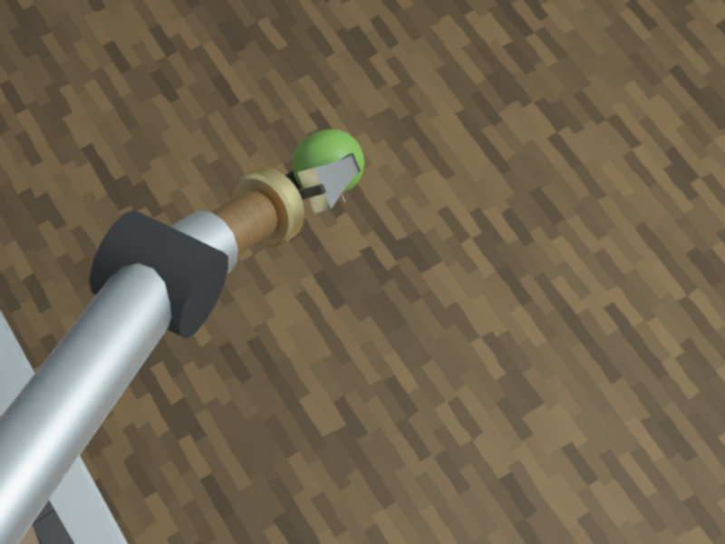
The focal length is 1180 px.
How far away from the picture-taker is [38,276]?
2.25 meters

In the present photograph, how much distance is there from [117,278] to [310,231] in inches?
50.97

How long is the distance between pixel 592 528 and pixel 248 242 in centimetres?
116.8

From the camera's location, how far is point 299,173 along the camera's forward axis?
114.2 centimetres

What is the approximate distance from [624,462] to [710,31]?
0.94 metres

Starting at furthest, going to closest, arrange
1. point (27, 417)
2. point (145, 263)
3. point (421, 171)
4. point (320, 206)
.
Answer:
point (421, 171), point (320, 206), point (145, 263), point (27, 417)

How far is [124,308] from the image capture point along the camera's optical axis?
0.96 metres

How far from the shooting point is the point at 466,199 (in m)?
2.30

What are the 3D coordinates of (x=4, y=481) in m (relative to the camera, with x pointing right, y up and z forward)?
(-0.249, -0.146, 0.826)

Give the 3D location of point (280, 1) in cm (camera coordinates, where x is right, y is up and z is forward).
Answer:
(-17.3, 56.9, 249.0)

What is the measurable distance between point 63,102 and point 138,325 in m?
1.55

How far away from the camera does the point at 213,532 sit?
206.0 centimetres

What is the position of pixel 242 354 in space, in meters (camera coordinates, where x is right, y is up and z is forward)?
(-0.222, -0.153, 2.186)

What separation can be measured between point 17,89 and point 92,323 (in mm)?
1606

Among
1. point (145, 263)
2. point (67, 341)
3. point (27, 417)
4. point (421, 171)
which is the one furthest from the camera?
point (421, 171)

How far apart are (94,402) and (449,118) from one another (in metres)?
1.57

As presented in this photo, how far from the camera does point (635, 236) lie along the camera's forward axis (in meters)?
2.26

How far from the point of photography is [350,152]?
121.0 centimetres

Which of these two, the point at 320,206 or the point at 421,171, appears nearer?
the point at 320,206

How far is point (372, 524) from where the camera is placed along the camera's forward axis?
2.06m

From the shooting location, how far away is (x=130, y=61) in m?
2.44

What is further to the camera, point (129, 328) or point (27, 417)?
point (129, 328)

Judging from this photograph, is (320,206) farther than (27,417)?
Yes
